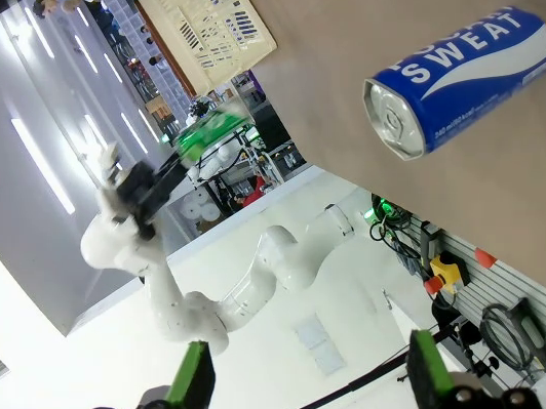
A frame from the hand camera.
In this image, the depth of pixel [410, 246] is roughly 0.984 metres.
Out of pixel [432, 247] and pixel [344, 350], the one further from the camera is pixel [344, 350].
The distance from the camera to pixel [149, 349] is 1.989 metres.
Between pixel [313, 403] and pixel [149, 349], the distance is 1.565 metres.
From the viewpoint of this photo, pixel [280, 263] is 0.999 metres away.
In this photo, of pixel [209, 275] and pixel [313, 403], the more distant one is pixel [209, 275].
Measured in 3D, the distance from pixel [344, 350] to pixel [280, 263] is 1.662 metres.
